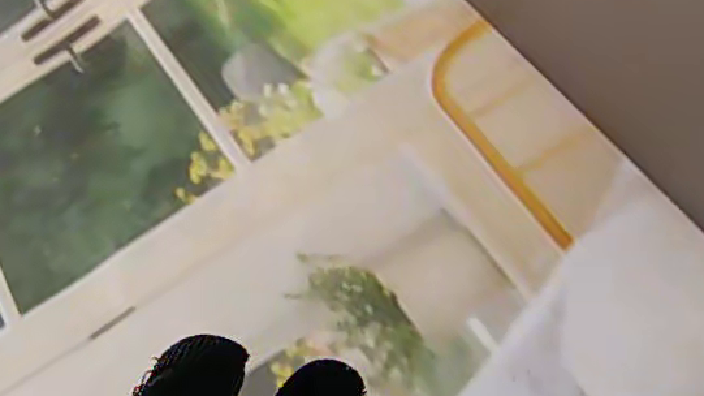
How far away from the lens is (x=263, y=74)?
558mm

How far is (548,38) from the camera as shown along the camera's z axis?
505 millimetres

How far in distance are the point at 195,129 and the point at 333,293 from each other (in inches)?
6.72

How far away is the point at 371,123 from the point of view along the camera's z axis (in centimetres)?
53.9

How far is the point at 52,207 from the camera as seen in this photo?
21.23 inches

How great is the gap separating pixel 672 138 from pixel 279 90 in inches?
10.33

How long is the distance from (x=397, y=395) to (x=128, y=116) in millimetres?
299

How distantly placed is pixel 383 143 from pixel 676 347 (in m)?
0.224

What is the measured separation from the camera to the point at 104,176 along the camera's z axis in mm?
544

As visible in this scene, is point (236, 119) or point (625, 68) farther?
point (236, 119)

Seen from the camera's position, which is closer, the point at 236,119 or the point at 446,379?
the point at 446,379

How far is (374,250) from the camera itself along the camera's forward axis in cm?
50.3

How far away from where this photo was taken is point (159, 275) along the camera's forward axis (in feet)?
1.670

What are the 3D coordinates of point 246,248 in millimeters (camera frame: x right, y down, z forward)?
(-78, 36, 510)

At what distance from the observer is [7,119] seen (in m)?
0.579

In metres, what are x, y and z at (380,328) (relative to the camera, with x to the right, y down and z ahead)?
(0.016, 0.087, 0.483)

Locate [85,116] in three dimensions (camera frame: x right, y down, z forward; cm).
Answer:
(-22.2, -6.8, 56.5)

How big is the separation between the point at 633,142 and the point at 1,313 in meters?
0.463

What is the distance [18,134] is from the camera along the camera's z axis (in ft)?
1.869

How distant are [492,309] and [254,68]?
0.827 feet
